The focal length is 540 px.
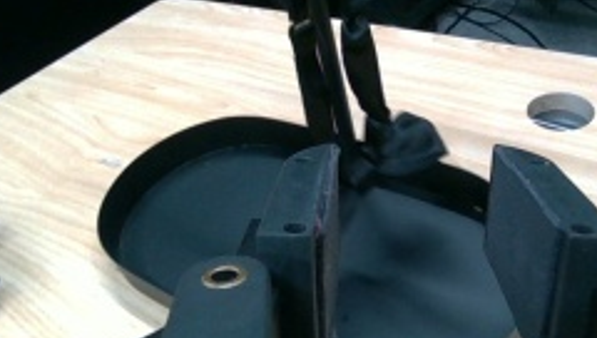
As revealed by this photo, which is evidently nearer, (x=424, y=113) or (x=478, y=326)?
(x=478, y=326)

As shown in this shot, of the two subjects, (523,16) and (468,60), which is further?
(523,16)

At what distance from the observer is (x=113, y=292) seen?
365mm

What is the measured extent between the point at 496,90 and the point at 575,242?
1.279ft

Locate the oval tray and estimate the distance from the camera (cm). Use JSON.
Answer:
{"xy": [152, 210], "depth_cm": 41.5}

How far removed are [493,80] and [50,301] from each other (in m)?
0.368

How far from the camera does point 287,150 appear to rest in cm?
42.4

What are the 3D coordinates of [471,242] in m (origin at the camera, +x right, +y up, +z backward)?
(0.106, -0.045, -0.319)

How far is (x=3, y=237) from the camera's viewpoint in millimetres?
435

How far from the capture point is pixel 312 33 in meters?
0.262

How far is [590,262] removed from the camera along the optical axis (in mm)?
69

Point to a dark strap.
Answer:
[359, 60]

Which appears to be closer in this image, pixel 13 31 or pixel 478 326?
pixel 478 326

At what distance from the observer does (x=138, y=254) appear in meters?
0.382

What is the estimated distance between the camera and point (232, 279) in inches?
2.87

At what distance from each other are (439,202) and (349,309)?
0.095 meters

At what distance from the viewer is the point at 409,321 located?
29.0cm

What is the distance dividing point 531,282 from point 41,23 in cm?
135.7

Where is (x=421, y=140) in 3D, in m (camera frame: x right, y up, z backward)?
(0.070, 0.016, -0.297)
